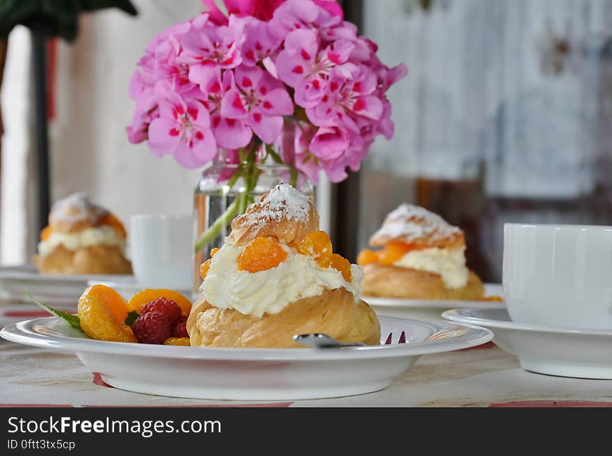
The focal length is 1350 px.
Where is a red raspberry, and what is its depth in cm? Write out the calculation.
Pixel: (164, 309)
Edges: (145, 304), (180, 313)
Size in pixels = √((180 - 145)² + (313 - 304)²) = 36 px
Physical size ≈ 1.8 cm
Distance = focal length · physical size / size in pixels = 1350 · 1.8 / 36 = 67.5 cm
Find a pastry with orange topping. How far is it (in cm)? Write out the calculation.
Pixel: (279, 281)
Edges: (202, 284), (361, 279)
Size in pixels = √((361 - 202)² + (284 - 279)²) = 159 px
Physical size ≈ 7.3 cm
Distance = focal length · physical size / size in pixels = 1350 · 7.3 / 159 = 62.0 cm
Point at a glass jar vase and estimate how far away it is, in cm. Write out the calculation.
Pixel: (234, 197)
Edges: (193, 269), (285, 151)
Size in pixels = √((285 - 193)² + (269 - 151)²) = 150 px
Physical size ≈ 9.0 cm
Distance = focal length · physical size / size in pixels = 1350 · 9.0 / 150 = 81.0 cm
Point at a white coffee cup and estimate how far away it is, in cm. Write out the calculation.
Pixel: (162, 250)
Edges: (154, 215), (170, 288)
Size in pixels = √((170 - 154)² + (288 - 215)²) = 75 px
Physical size ≈ 5.2 cm
Distance = focal length · physical size / size in pixels = 1350 · 5.2 / 75 = 93.6 cm
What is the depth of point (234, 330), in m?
0.61
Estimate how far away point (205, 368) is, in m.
0.58
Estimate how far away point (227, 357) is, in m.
0.56
